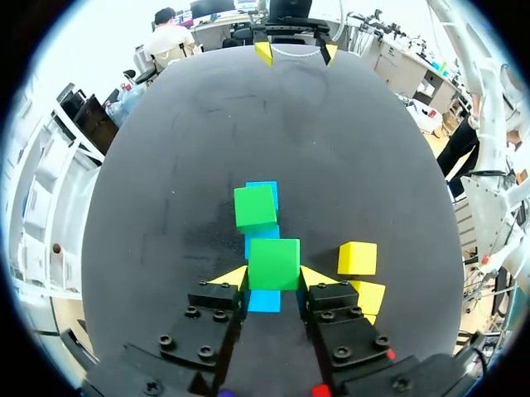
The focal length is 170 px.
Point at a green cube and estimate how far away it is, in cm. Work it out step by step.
Position in the image: (273, 256)
Opposite edges: (248, 264), (299, 265)
Size in pixels = √((299 − 248)² + (265 − 264)²) = 51 px
Physical size ≈ 3.0 cm
Depth = focal length × physical size / size in pixels = 170 × 3.0 / 51 = 10.0 cm
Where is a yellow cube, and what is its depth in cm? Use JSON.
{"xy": [358, 256], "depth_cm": 14.1}
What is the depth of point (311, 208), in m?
0.192
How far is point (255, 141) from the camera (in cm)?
22.9
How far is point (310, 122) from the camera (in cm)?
24.5
